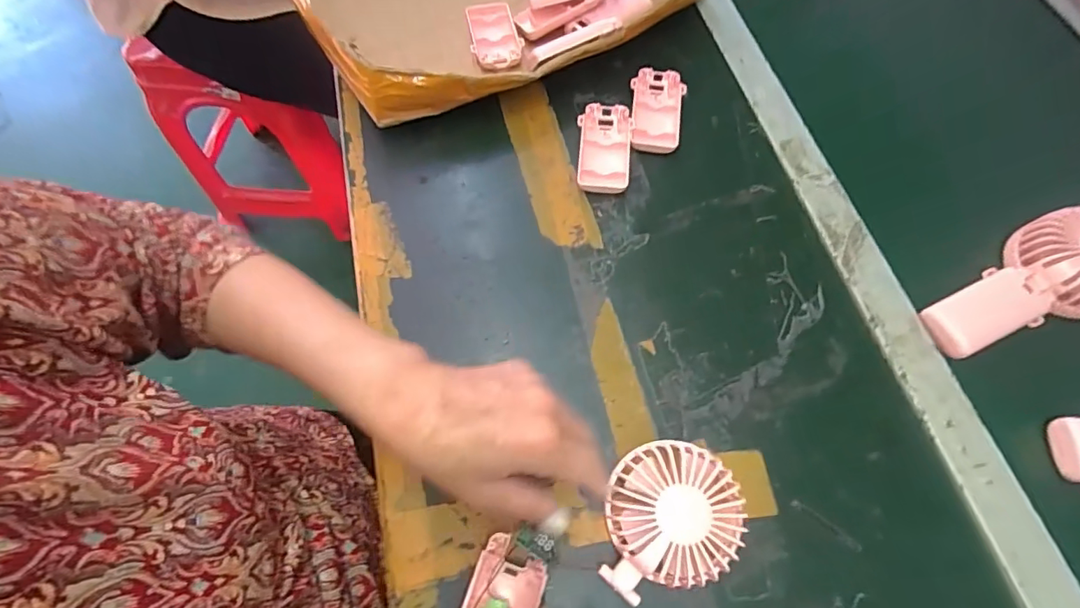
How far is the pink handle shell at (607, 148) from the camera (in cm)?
47.0
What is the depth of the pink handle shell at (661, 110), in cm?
48.9
